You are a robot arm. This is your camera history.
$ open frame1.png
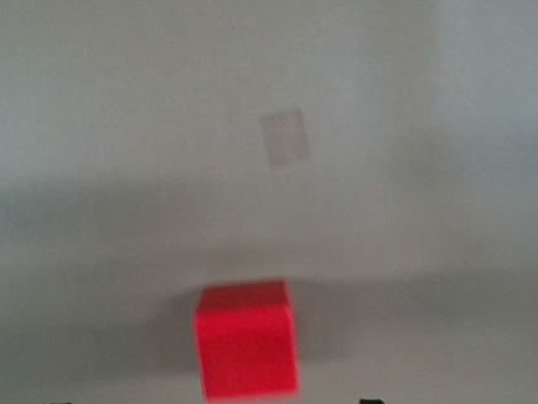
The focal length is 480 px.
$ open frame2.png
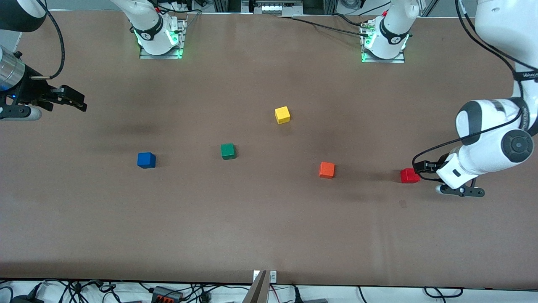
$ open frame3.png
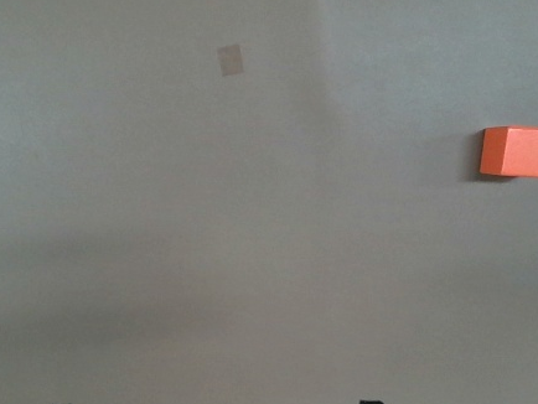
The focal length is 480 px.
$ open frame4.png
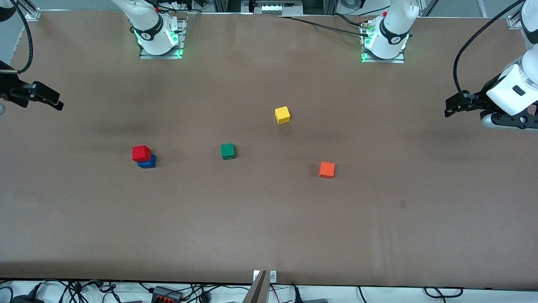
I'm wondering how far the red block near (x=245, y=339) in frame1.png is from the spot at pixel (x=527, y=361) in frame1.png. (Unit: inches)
7.1 inches
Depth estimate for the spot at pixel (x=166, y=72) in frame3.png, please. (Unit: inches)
20.1 inches
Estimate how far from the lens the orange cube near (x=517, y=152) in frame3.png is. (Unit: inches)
19.3 inches
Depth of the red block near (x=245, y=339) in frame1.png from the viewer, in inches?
9.3 inches
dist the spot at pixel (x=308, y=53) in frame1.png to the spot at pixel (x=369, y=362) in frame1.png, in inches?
7.2 inches
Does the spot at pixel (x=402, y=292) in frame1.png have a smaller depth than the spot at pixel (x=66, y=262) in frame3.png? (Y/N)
Y
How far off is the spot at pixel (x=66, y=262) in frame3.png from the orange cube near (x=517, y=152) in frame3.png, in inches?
19.4 inches
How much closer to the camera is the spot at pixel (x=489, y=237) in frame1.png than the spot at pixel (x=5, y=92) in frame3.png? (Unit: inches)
8.8 inches
